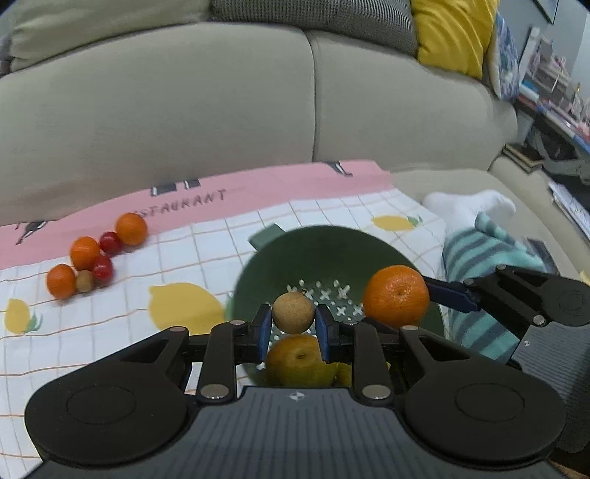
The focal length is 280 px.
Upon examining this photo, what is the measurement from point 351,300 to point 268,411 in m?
0.271

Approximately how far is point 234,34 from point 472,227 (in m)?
0.504

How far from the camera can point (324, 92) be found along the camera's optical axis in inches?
18.08

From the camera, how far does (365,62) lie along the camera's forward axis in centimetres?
46.4

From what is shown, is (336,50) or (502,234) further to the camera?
(336,50)

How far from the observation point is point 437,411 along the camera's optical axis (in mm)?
48

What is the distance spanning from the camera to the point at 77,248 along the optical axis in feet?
0.833

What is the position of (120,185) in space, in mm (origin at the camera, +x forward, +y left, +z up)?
(378, 289, 99)

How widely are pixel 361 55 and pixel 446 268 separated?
0.443 meters

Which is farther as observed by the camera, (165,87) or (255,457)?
(165,87)

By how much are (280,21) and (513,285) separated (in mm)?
549

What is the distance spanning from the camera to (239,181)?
43.3cm

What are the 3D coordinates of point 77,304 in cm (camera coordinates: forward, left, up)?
(24.1, 25.4, -6.8)

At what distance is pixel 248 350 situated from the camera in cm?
9.8

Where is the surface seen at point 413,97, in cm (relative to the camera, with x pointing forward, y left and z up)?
(53.2, -27.2, 34.4)

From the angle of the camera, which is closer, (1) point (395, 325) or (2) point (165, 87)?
(1) point (395, 325)

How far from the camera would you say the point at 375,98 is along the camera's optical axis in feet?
1.641

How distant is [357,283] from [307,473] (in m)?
0.282

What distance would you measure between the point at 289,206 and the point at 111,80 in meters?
0.358

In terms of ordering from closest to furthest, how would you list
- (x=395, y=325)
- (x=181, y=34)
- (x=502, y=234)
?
(x=395, y=325) → (x=502, y=234) → (x=181, y=34)

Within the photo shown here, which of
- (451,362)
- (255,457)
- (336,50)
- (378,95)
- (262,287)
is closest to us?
(255,457)

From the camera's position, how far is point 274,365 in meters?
0.204

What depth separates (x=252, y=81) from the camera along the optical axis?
40.0cm
